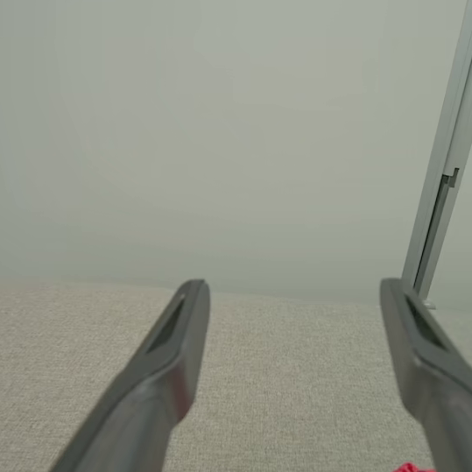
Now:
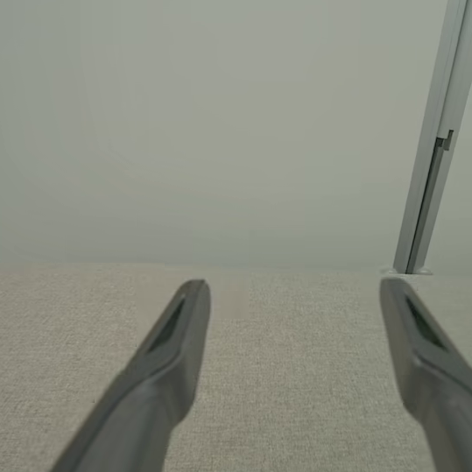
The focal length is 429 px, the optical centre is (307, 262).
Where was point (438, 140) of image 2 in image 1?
[444, 177]
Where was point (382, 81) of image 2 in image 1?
[391, 119]
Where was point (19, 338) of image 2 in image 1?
[35, 358]
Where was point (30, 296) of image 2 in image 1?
[45, 316]
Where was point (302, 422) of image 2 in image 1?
[307, 453]
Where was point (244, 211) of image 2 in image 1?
[253, 239]
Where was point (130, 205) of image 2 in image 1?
[142, 228]
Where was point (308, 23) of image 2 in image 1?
[323, 63]
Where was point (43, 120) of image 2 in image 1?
[64, 144]
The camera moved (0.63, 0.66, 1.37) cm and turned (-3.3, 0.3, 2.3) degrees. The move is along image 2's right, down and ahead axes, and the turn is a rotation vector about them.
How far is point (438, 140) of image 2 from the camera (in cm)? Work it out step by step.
Same point in image 1: (444, 177)
Lens distortion: small
Corrected for the turn = (444, 177) rotated by (3.3, -0.3, -2.3) degrees = (439, 146)
Disparity in y = 146 - 140 = 6 px, too small to triangulate
Estimated depth: about 73.5 cm
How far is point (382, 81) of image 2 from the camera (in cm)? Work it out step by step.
Same point in image 1: (391, 119)
Lens distortion: small
Corrected for the turn = (391, 119) rotated by (3.3, -0.3, -2.3) degrees = (384, 88)
Disparity in y = 88 - 81 = 7 px, too small to triangulate
Estimated depth: about 67.0 cm
